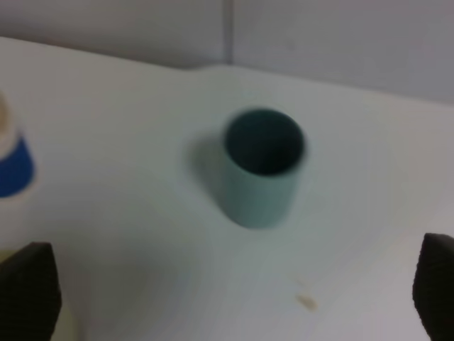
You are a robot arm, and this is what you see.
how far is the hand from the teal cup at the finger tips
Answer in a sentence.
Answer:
The teal cup lies roughly 26.9 centimetres from the fingertips.
